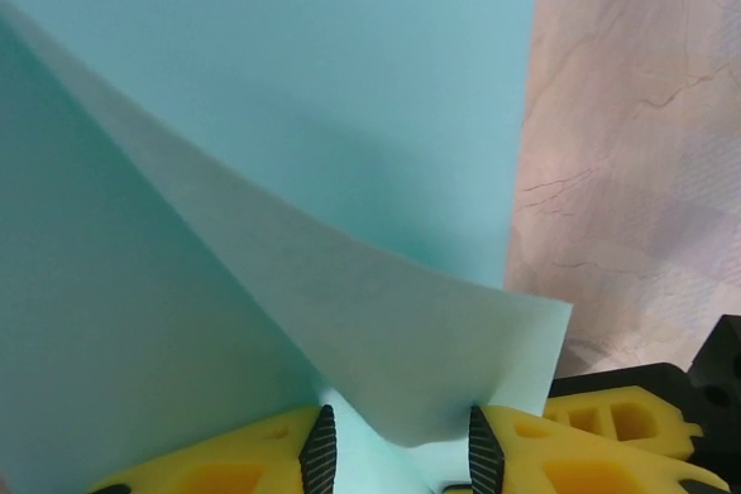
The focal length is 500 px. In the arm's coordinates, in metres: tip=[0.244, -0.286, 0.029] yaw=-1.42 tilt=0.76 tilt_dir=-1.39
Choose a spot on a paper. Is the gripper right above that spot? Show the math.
Paper: at (290, 104)
Where the gripper would land: (382, 415)
Gap right in the picture ~ -0.011 m
Gap up in the picture ~ 0.060 m
Picture right, in the arm's axes = (cos(yaw), sin(yaw)) = (cos(-1.42), sin(-1.42)) = (0.150, -0.989)
Picture up, in the arm's axes = (-sin(yaw), cos(yaw)) = (0.989, 0.150)
Move = gap right * picture right + gap up * picture up = -0.011 * (0.150, -0.989) + 0.060 * (0.989, 0.150) = (0.058, 0.020) m
Target = tip + move = (0.244, -0.286) + (0.058, 0.020) = (0.302, -0.266) m
Distance to move = sqrt(0.058**2 + 0.020**2) = 0.061 m
Lined up (within 0.02 m)? 0.061 >= 0.02, so no
